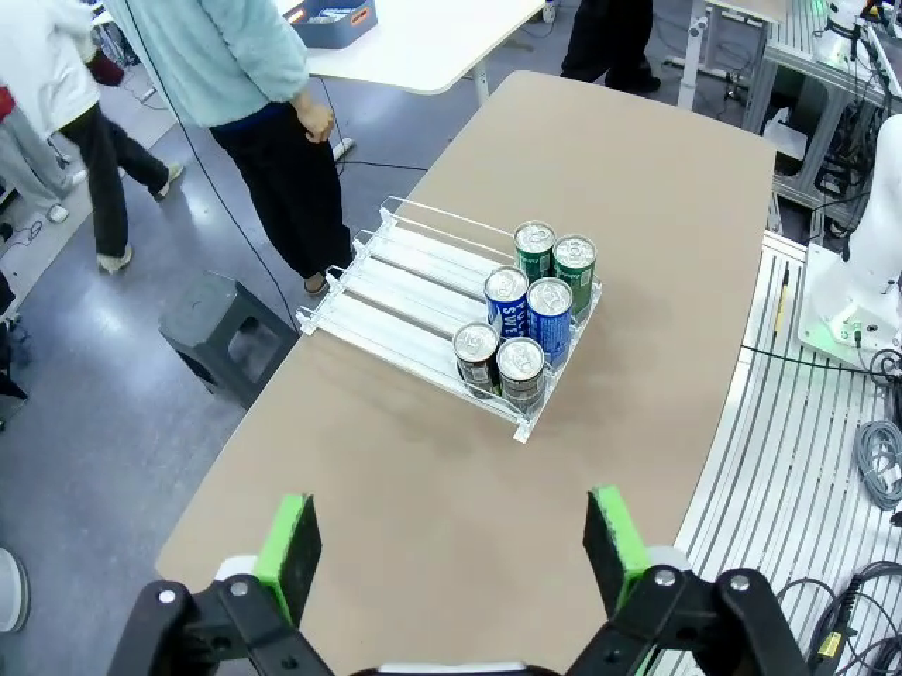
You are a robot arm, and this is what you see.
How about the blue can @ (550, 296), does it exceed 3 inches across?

No

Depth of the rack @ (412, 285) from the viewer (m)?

About 0.764 metres from the camera.

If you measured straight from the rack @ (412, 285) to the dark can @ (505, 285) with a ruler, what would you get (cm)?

Somewhere around 22.5 centimetres.

